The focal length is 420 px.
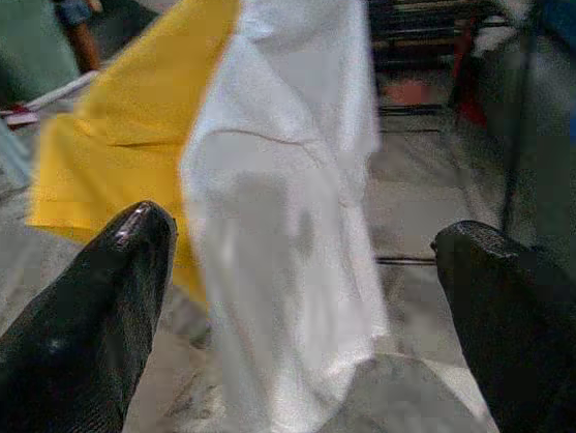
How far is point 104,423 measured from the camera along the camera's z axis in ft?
0.220

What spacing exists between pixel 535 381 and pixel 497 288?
0.64 inches

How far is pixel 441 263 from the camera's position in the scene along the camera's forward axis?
0.341ft

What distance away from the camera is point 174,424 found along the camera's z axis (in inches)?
32.44

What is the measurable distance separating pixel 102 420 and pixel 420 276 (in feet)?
3.301

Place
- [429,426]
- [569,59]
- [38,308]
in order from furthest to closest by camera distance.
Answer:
[569,59] > [429,426] > [38,308]

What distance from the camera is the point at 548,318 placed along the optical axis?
0.216 feet

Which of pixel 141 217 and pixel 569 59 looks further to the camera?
pixel 569 59

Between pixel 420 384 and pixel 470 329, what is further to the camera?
pixel 420 384

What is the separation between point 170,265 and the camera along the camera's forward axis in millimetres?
98

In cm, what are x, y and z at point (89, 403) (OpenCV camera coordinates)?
(-3.0, 2.8, 6.2)

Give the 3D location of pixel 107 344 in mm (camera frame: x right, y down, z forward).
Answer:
(-28, 20, 64)

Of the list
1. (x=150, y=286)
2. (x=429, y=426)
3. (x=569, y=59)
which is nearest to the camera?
(x=150, y=286)

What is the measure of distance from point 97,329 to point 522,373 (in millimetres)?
69

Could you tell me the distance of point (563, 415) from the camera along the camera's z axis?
6.4 centimetres

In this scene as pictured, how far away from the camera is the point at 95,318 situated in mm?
61

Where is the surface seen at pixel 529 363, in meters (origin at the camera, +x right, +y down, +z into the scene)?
(0.040, 0.024, 0.070)

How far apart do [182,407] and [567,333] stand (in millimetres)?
902

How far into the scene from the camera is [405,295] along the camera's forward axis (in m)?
0.974

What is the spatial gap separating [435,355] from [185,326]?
55.1 centimetres

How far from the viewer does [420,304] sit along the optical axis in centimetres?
95.6

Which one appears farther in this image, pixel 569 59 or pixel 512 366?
pixel 569 59
